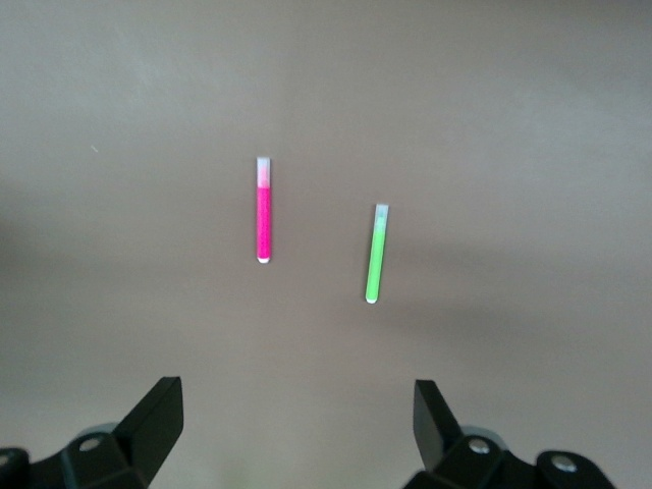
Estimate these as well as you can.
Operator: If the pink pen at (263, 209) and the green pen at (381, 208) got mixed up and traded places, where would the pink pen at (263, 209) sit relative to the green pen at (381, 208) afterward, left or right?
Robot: right
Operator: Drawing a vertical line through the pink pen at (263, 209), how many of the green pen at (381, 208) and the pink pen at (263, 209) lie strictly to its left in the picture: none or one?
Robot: none
